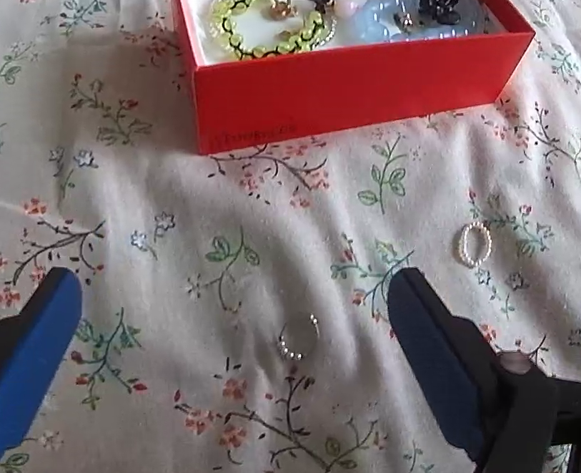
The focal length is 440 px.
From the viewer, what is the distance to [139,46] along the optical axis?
21.1cm

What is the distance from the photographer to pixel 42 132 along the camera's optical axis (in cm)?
18.4

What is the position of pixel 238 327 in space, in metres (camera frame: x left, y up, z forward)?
(0.020, -0.036, 0.172)

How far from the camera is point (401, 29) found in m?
0.201

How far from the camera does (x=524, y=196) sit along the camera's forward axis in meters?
0.212

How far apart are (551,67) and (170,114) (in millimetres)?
250

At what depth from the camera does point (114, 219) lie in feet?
0.581

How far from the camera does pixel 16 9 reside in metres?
0.212

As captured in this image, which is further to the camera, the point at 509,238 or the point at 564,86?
the point at 564,86

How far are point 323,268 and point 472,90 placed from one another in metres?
0.127

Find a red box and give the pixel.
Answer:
(350,44)

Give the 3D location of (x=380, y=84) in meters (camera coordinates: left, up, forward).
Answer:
(-0.042, 0.066, 0.186)

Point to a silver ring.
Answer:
[296,338]

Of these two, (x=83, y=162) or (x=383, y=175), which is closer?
(x=83, y=162)

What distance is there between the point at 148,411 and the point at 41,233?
3.45 inches

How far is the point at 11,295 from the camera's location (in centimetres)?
15.7

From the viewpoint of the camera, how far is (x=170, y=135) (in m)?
0.197

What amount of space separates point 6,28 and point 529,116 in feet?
1.071
